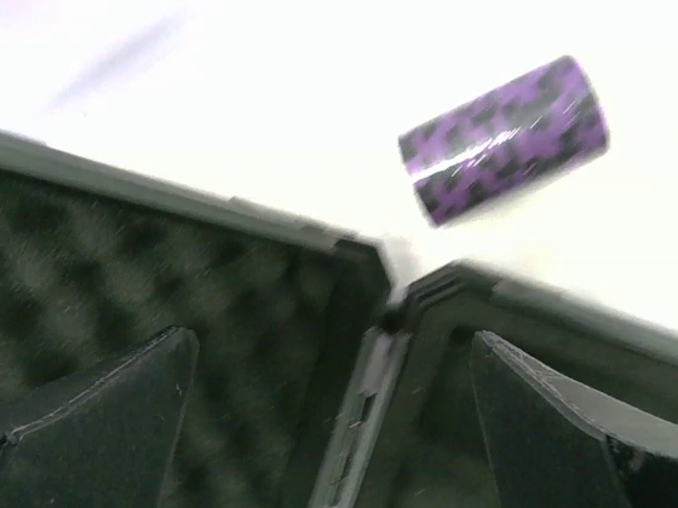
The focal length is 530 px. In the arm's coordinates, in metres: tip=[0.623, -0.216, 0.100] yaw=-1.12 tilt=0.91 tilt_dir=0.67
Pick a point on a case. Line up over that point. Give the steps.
Case: pixel (35, 263)
Going straight down, the gripper lands at: (355, 331)
Gap right in the picture ≈ -0.072 m
Gap up in the picture ≈ 0.021 m
Picture right, in the arm's axes = (cos(yaw), sin(yaw)) = (cos(-1.12), sin(-1.12)) = (0.436, -0.900)
Picture up, in the arm's axes = (-sin(yaw), cos(yaw)) = (0.900, 0.436)
Move = gap right × picture right + gap up × picture up = -0.072 × (0.436, -0.900) + 0.021 × (0.900, 0.436) = (-0.012, 0.074) m
Goal = tip + move = (0.623, -0.216) + (-0.012, 0.074) = (0.611, -0.142) m
Distance to move = √((-0.012)² + 0.074²) = 0.075 m
Lined up before moving (within 0.02 m)? 0.075 ≥ 0.02, so no
